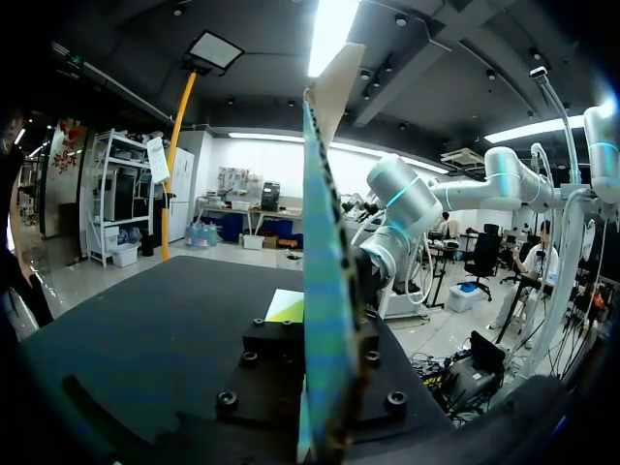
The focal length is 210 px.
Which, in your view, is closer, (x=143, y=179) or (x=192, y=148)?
(x=143, y=179)

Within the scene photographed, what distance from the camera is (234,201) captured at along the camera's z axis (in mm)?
4492

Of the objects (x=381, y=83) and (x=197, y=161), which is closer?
(x=381, y=83)

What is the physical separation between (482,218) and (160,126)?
8908 mm

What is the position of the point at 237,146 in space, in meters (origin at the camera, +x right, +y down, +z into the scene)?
(-1.802, -1.965, 4.512)

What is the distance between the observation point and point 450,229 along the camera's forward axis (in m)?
4.321

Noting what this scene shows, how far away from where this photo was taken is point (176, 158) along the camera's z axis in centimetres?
324.6

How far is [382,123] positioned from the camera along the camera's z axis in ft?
14.377

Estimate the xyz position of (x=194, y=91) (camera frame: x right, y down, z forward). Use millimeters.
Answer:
(-2706, -3129, 3374)

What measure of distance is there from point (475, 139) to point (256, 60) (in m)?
4.895

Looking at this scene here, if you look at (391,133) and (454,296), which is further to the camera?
(391,133)

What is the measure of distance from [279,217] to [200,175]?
2153mm

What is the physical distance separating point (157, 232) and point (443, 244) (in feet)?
14.393

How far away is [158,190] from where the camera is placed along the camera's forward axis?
2.987 metres

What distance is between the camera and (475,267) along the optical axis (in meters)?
2.302

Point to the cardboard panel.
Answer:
(325, 272)

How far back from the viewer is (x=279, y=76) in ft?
9.921

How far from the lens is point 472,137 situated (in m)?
3.386
